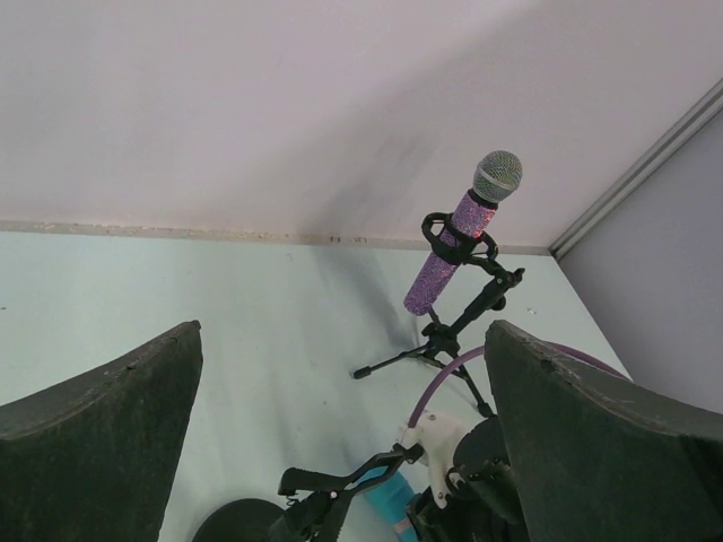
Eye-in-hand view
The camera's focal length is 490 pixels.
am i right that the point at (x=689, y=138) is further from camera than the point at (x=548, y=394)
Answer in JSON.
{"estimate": true}

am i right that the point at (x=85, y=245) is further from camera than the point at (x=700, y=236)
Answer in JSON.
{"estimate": false}

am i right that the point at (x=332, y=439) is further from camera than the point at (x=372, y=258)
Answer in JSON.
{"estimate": false}

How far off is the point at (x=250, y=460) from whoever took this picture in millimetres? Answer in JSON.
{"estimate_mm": 496}

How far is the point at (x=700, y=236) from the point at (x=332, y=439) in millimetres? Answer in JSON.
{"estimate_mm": 695}

